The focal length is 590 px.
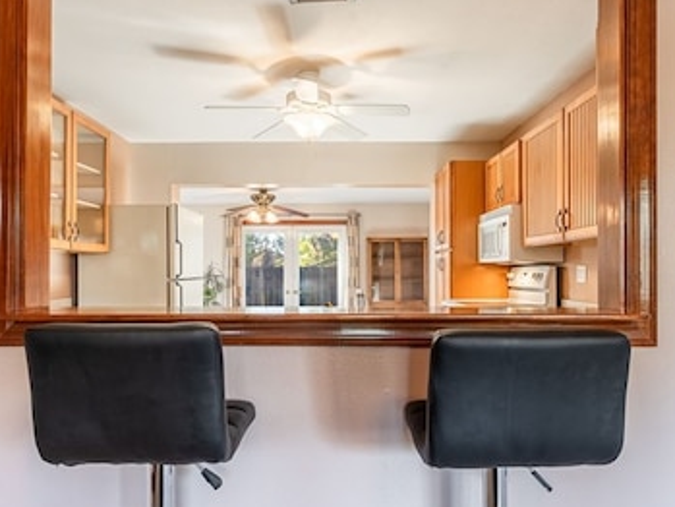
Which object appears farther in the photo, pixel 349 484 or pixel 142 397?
pixel 349 484

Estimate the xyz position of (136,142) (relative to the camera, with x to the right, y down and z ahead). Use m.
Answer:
(-1.64, -0.91, 4.85)

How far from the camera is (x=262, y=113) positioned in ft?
13.1

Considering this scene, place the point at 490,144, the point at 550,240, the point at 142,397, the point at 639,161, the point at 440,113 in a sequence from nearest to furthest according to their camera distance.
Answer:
the point at 142,397, the point at 639,161, the point at 550,240, the point at 440,113, the point at 490,144

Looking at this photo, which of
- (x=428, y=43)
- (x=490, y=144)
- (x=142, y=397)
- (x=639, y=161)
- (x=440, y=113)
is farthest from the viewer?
(x=490, y=144)

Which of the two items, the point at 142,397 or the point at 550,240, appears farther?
the point at 550,240

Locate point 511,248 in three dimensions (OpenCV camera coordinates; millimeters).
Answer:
(1089, -27, 3725)

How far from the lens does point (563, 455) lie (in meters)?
1.24

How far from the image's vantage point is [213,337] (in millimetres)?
1217

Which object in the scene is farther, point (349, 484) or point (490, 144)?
point (490, 144)

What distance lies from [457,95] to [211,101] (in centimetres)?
153

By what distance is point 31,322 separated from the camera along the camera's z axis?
153 centimetres

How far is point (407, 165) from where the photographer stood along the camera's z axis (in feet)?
16.2

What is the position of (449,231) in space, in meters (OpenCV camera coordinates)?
(0.87, -0.17, 4.64)

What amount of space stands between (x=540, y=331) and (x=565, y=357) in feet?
0.23

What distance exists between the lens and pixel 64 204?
3.48m

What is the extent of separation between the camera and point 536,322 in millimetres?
1483

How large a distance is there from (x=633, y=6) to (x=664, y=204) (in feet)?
1.72

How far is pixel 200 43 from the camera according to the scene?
2.83m

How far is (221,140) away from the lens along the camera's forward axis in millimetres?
4805

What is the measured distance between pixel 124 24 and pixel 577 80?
2.36 metres

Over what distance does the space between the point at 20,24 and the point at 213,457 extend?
48.5 inches

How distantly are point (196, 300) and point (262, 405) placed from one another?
2964mm
